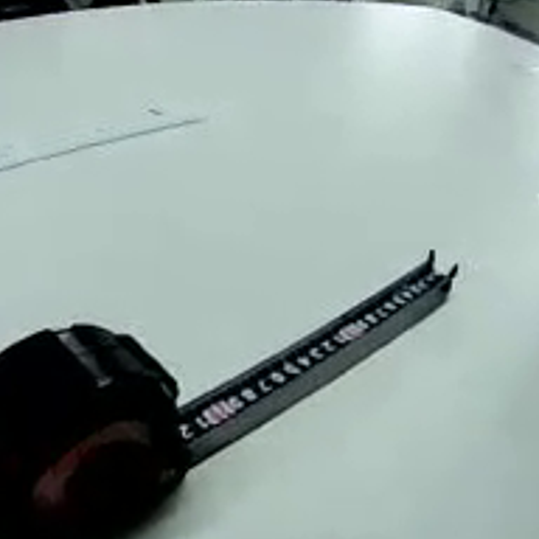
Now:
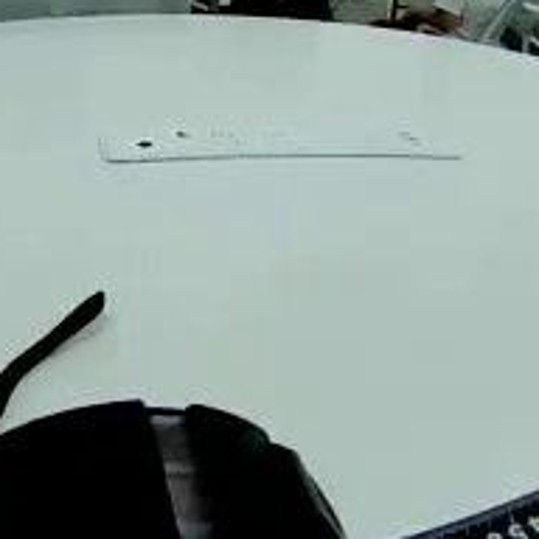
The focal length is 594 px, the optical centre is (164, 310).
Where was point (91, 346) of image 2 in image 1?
out of view
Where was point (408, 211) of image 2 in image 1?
[165, 175]
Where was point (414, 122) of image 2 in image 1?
[157, 96]
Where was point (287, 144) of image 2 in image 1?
[58, 142]
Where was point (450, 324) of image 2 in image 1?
[213, 251]
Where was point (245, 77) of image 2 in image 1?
[7, 87]
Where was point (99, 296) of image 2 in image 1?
out of view
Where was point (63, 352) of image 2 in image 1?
out of view
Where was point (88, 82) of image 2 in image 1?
out of view
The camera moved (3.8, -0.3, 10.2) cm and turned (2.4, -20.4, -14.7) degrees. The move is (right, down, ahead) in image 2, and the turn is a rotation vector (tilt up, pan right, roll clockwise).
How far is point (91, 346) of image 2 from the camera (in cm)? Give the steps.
In image 1: out of view, so can't triangulate
Depth by eye ≈ 25.3 cm
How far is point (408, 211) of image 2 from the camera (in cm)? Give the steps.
In image 1: (165, 175)
Lens distortion: too large to triangulate
Depth by eye ≈ 36.8 cm
